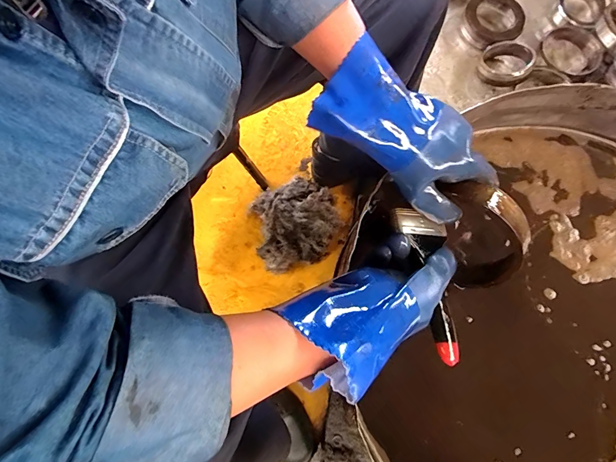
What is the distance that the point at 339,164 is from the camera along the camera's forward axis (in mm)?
734

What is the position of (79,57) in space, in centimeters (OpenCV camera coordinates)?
(-12.0, -9.1, 18.1)

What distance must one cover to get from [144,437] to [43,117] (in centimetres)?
18.9

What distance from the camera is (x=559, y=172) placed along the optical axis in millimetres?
482

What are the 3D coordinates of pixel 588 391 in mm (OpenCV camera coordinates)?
(331, 189, 409)

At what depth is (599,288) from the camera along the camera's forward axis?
44.1 cm

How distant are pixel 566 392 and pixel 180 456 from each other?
17.06 inches

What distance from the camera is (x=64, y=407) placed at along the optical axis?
0.602 ft

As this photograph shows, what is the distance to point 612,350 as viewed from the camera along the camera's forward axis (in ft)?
1.38

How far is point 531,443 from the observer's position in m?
0.40

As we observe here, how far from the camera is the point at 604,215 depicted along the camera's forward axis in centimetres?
46.3

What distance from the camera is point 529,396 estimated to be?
1.350 feet

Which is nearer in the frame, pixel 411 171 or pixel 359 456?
pixel 411 171

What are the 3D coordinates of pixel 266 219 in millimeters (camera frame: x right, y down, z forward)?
(-89, -24, 753)

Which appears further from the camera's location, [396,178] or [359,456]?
[359,456]

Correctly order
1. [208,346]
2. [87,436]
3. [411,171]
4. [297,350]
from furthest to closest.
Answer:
[411,171] → [297,350] → [208,346] → [87,436]

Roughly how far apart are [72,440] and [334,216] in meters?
0.58

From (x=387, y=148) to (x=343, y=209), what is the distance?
17.42 inches

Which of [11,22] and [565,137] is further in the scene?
[565,137]

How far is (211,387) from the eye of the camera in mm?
229

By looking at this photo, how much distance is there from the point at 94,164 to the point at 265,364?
17.4 centimetres

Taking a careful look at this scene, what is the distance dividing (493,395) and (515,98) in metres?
0.37

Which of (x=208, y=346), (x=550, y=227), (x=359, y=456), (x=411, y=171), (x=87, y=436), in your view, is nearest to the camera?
(x=87, y=436)
